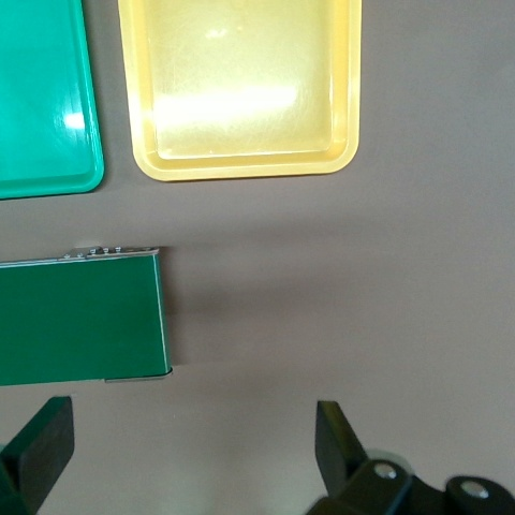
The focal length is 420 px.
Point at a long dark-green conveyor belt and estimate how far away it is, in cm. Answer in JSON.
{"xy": [19, 322], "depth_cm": 48.9}
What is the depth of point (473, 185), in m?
0.53
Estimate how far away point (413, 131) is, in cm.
51.0
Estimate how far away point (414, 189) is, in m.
0.53
